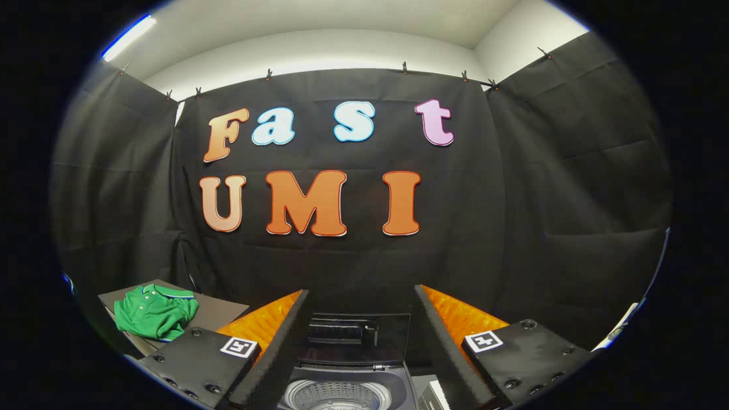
The spot at pixel (x=485, y=239) sits 91.0 centimeters from the camera.
Comparing the spot at pixel (x=359, y=320) with the spot at pixel (x=431, y=113), the object at greater depth is the spot at pixel (x=431, y=113).
Comparing the spot at pixel (x=301, y=62) with the spot at pixel (x=220, y=211), the nearer to the camera is the spot at pixel (x=220, y=211).
